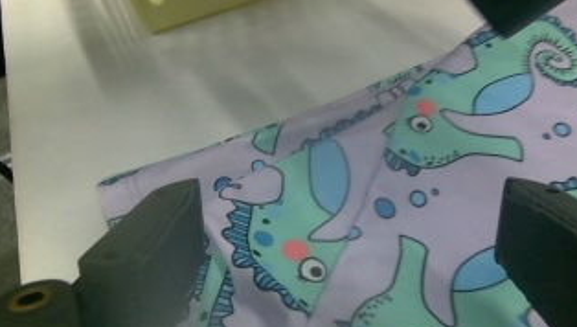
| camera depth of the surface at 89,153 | 192 mm |
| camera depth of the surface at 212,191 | 162 mm |
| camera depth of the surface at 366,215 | 140 mm |
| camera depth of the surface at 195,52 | 234 mm |
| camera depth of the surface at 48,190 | 181 mm |
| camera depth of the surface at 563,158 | 145 mm |
